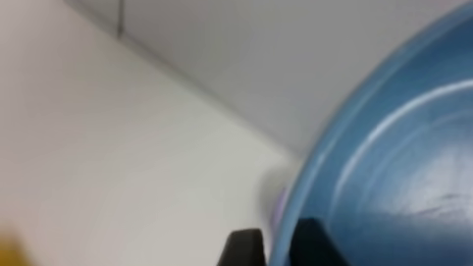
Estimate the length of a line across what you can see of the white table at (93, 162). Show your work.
Actual size ≈ 22.0 cm
Edges: (31, 256), (157, 69)
Size in the image = √((157 - 31)² + (256 - 69)²) = 225 px
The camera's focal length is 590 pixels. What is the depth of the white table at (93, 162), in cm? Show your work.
Depth = focal length × actual size / size in the image = 590 × 22.0 / 225 = 57.7 cm
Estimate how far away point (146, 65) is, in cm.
63.0
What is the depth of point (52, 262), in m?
0.509
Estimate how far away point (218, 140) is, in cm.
61.8
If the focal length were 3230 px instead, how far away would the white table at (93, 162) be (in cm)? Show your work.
Depth = focal length × actual size / size in the image = 3230 × 22.0 / 225 = 315.8 cm
